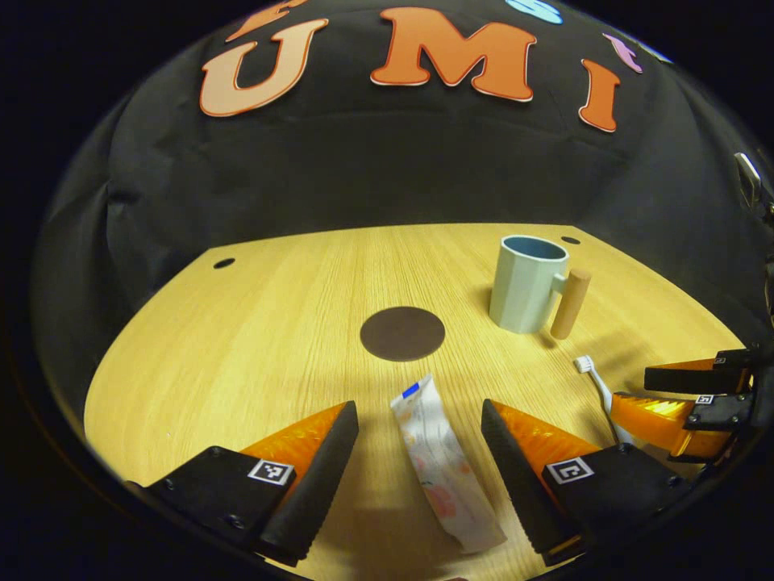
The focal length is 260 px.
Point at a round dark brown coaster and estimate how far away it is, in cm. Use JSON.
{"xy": [401, 332], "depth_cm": 27.2}
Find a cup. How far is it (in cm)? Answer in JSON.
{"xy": [534, 259], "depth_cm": 22.1}
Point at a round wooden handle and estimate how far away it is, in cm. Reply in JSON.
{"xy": [576, 285], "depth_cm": 19.6}
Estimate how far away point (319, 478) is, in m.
0.069
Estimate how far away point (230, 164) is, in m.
0.401
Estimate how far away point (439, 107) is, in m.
0.426
